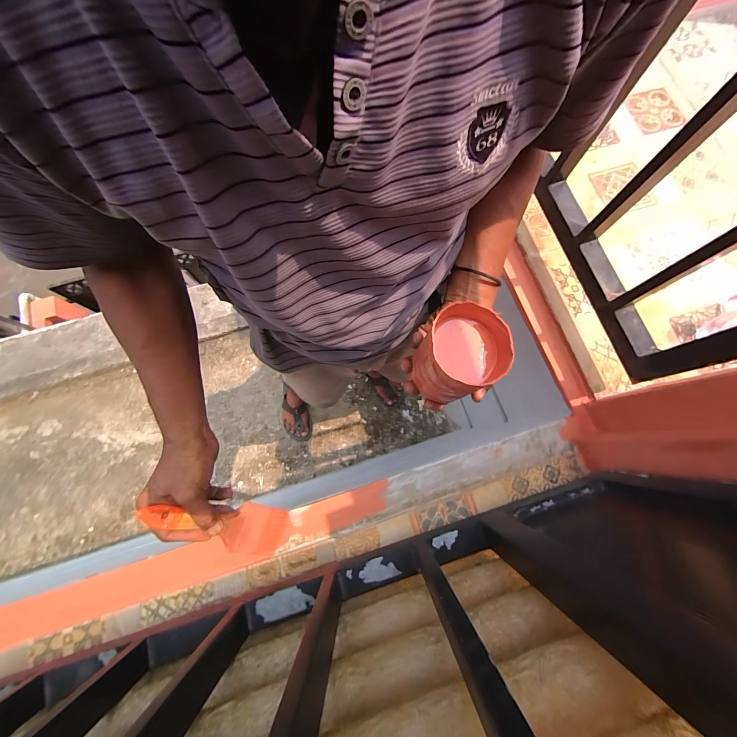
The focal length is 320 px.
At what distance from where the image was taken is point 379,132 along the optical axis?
17.7cm

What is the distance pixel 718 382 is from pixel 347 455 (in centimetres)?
111.5

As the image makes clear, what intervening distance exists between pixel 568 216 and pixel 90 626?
3.211 feet

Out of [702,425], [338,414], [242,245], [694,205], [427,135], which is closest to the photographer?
[427,135]

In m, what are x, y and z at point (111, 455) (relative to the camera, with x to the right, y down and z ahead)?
(-1.062, 0.358, 1.306)

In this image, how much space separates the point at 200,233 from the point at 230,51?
117mm

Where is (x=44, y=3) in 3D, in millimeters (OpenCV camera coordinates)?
(-131, -147, 127)

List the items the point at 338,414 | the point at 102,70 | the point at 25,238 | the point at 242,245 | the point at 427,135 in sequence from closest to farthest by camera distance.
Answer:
the point at 102,70 < the point at 427,135 < the point at 242,245 < the point at 25,238 < the point at 338,414

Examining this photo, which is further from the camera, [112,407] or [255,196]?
[112,407]

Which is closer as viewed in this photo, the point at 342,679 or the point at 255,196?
the point at 255,196

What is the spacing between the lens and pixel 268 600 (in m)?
0.390

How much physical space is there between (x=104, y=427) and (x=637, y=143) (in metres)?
1.959

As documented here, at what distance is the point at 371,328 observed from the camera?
15.08 inches

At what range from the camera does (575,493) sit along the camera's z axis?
420mm

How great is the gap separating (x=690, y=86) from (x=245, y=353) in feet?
5.100

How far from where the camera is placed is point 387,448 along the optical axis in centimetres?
130.8

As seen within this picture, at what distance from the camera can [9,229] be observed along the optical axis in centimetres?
25.5

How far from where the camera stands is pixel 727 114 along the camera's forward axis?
31.3 centimetres

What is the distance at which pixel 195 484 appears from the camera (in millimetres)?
374

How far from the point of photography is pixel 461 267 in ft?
1.356

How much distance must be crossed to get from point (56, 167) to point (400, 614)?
18.49 inches

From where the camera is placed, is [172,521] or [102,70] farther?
[172,521]

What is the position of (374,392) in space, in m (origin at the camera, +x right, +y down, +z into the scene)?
(0.028, 0.103, 1.372)
